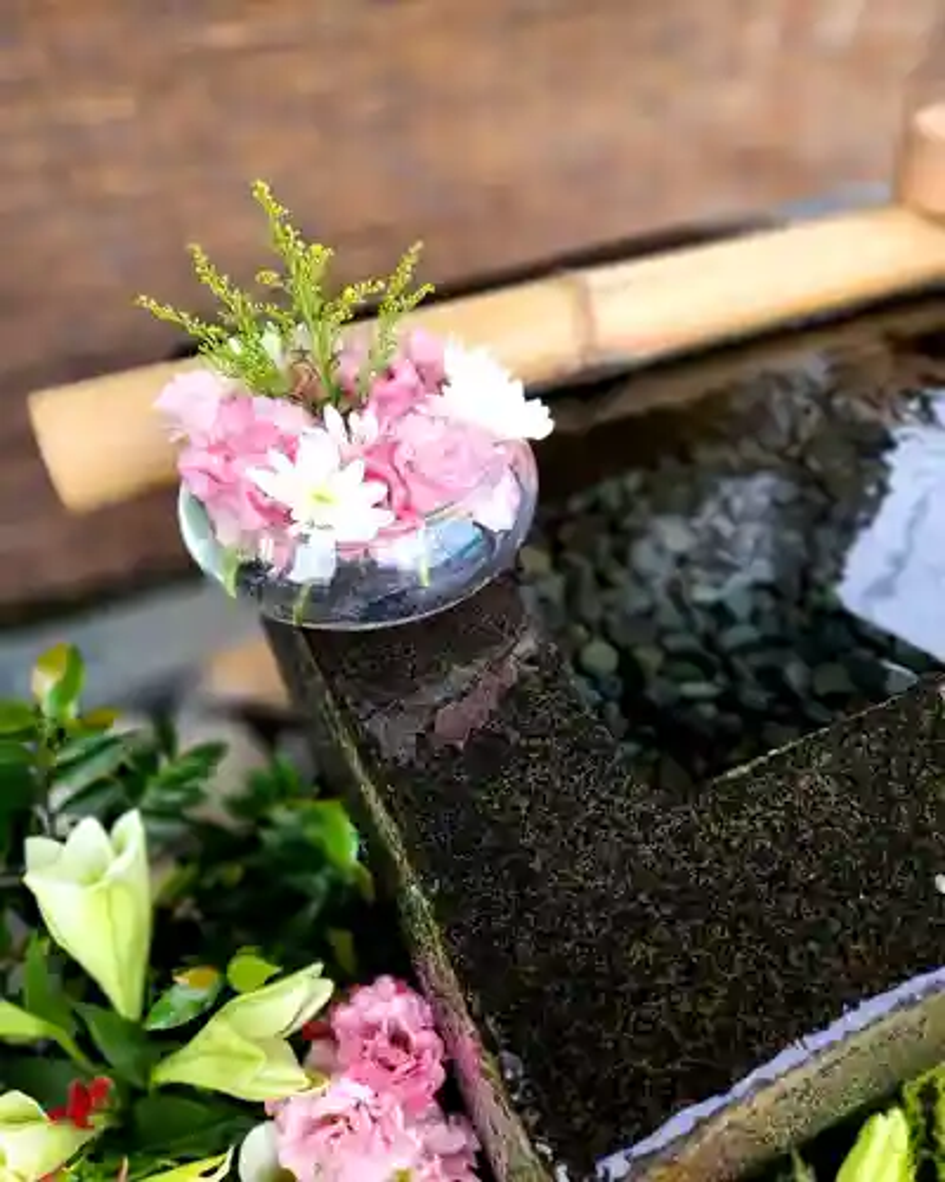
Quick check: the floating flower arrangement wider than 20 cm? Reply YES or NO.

NO

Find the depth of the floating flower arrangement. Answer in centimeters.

Around 94.2 cm

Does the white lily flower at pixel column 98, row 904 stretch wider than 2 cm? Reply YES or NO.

YES

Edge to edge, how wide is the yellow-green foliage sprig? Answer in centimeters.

Around 12.5 cm

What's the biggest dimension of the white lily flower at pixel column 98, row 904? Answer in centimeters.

Around 9.0 cm

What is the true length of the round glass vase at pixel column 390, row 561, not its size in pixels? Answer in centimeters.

Around 13.5 cm

